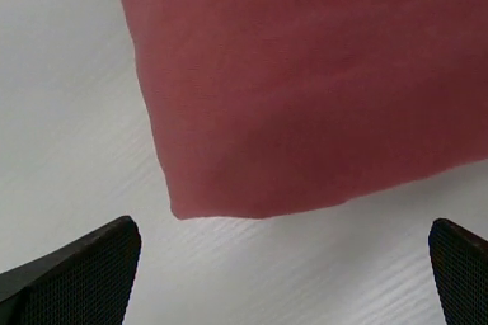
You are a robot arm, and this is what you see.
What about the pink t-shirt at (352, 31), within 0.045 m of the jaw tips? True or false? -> False
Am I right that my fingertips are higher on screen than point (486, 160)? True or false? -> False
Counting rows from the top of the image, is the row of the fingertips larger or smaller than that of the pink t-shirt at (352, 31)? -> Larger
